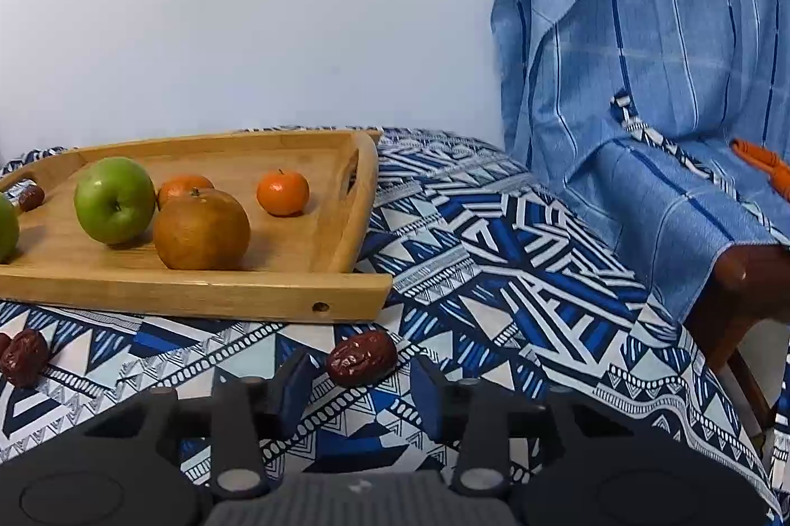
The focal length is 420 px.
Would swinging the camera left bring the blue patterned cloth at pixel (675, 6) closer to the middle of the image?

no

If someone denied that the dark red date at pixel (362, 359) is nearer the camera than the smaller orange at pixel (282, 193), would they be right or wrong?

wrong

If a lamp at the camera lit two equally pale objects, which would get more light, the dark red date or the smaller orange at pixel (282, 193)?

the dark red date

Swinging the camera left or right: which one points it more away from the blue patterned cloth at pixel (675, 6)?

left

